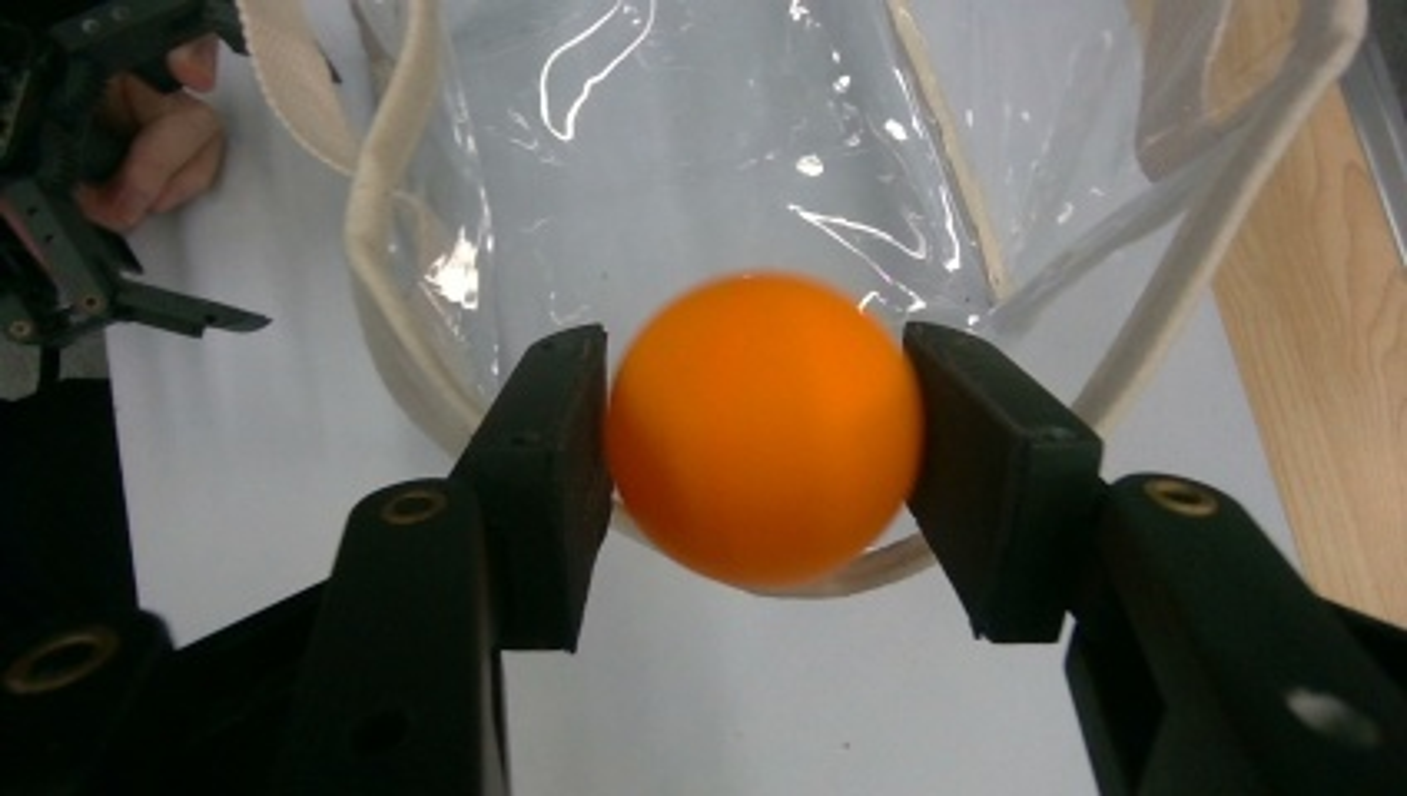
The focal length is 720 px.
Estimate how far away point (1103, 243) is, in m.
0.317
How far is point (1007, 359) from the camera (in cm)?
9.5
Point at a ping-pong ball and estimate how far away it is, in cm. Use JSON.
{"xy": [764, 416], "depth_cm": 8.5}
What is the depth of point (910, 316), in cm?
31.8
